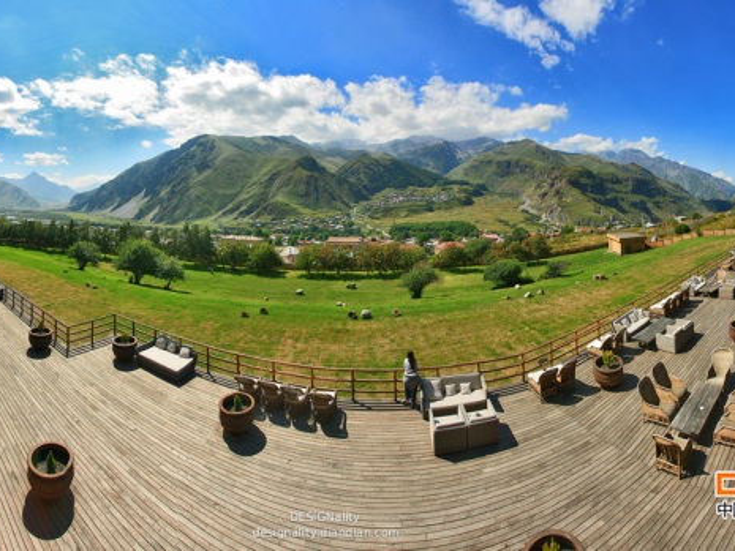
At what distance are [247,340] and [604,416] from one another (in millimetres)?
23377

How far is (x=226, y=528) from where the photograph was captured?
812 cm

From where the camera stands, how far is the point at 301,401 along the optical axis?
11.6 m

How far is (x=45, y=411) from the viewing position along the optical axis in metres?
11.4

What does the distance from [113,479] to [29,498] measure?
1.41 metres

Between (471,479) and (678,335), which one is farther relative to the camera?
(678,335)

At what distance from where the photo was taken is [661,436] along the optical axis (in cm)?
1045

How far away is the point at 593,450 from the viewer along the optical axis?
11.0 m

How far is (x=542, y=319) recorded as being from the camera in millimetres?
33151

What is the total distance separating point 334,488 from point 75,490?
4.95 metres

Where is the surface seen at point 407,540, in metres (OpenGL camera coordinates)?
(0.63, -4.49, -8.16)

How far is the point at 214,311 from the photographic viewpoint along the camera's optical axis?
125 feet

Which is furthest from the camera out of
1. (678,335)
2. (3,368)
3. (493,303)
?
(493,303)

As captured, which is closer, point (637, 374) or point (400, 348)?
point (637, 374)

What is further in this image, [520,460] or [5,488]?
[520,460]

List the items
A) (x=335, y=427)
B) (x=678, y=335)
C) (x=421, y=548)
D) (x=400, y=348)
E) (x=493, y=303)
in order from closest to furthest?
(x=421, y=548), (x=335, y=427), (x=678, y=335), (x=400, y=348), (x=493, y=303)

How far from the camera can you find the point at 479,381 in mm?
13063

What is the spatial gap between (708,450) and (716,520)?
7.80ft

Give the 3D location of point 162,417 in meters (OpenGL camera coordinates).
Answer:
(-5.22, -3.58, -11.58)

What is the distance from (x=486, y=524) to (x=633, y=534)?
238 centimetres

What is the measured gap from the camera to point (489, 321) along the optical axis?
34038 mm

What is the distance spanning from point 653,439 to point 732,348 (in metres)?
8.72

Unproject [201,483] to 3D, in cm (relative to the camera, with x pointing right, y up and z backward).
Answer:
(-334, -415, -922)
